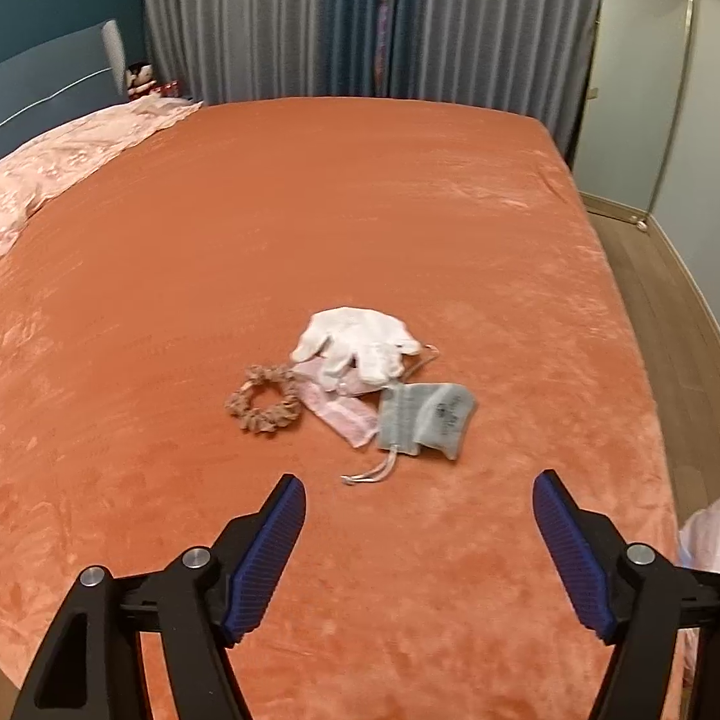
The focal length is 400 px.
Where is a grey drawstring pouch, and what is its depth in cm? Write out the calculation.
Position in the image: (432, 417)
Endpoints: (378, 421), (458, 455)
Apparent span = sqrt((458 - 378)^2 + (455 - 421)^2) = 87 px
Physical span: about 7.6 cm
Depth = focal length * physical span / apparent span = 400 * 7.6 / 87 = 34.9 cm
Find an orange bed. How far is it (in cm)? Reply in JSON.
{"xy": [351, 211], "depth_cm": 59.7}
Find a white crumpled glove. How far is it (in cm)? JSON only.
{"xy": [361, 343], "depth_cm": 39.0}
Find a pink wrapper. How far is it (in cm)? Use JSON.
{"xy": [341, 414], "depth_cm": 35.0}
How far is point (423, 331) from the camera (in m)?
0.431
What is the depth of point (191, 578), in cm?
6.6
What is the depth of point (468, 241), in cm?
55.6
